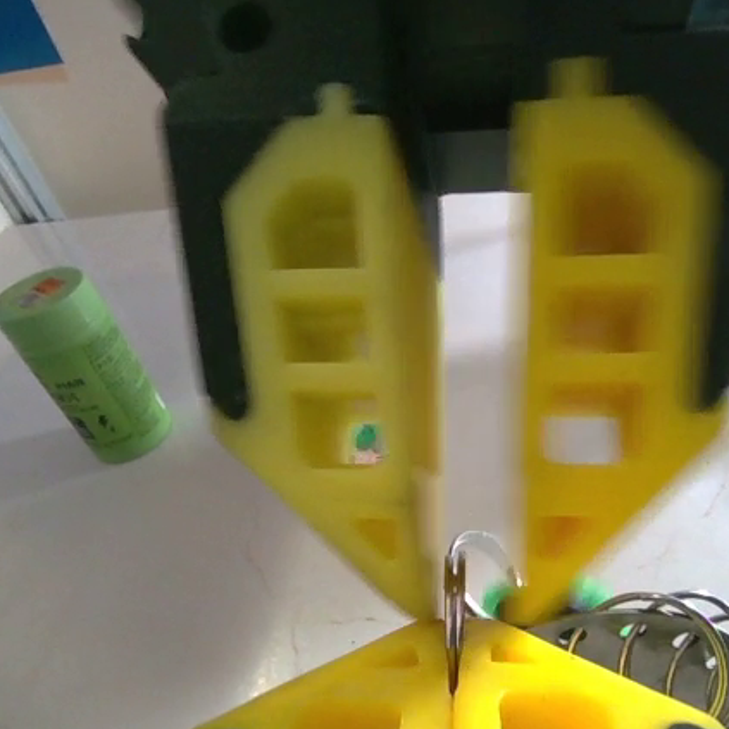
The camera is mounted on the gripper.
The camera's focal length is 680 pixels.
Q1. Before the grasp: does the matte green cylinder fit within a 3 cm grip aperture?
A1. No.

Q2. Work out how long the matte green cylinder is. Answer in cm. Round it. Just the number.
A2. 12

